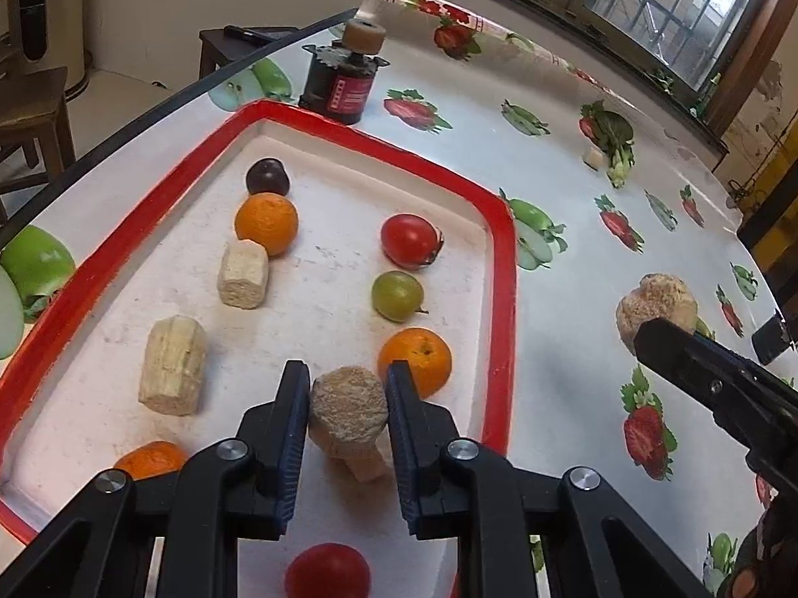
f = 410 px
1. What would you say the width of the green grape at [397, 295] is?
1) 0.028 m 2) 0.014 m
1) 0.028 m
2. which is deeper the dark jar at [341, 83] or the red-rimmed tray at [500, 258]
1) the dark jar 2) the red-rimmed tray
1) the dark jar
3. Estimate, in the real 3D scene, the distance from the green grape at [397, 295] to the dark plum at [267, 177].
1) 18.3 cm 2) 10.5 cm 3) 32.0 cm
2) 10.5 cm
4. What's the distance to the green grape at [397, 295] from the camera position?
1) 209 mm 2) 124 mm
1) 209 mm
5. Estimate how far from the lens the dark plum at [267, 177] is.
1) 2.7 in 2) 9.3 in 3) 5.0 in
2) 9.3 in
